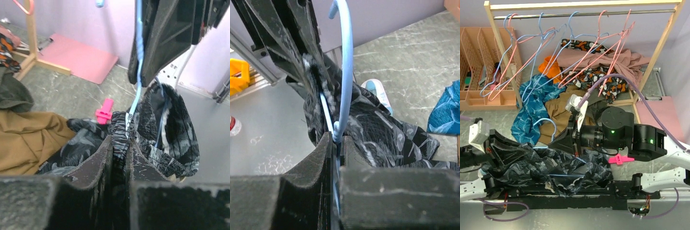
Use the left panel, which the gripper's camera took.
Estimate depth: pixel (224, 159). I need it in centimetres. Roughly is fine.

Roughly 64 centimetres from the viewpoint.

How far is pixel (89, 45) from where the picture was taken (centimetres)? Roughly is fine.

Close to 93 centimetres.

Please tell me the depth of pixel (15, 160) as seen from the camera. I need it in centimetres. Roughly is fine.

Estimated at 50 centimetres.

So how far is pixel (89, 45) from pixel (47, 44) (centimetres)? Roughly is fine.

They're about 18 centimetres apart.

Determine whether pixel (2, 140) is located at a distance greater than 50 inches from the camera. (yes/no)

no

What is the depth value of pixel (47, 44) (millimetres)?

I'd estimate 874 millimetres.

